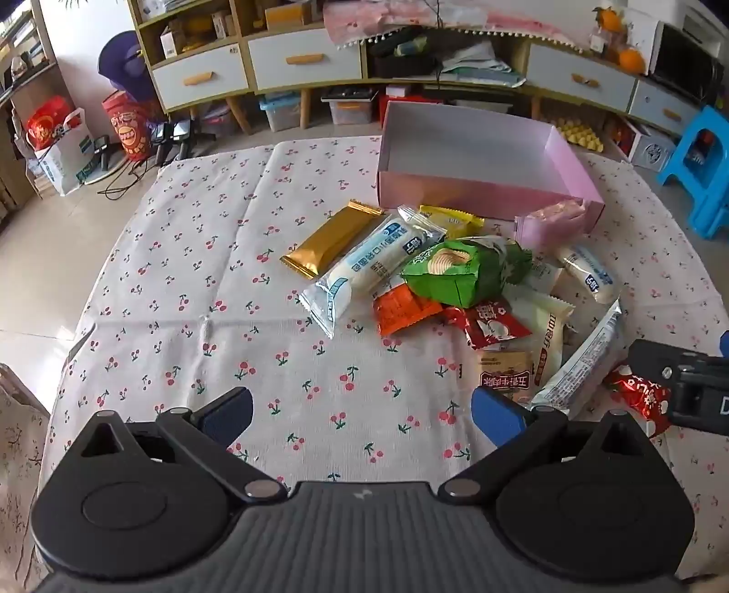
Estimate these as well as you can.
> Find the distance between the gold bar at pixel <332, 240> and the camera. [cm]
The camera is 30.6cm from the gold bar at pixel <332, 240>.
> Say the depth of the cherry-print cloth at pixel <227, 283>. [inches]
Around 11.9in.
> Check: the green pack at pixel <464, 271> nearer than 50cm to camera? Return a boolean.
True
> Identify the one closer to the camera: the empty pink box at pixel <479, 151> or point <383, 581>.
The closer one is point <383, 581>.
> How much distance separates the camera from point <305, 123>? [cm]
That's 110.0cm.
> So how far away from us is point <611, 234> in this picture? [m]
That's 0.317m.
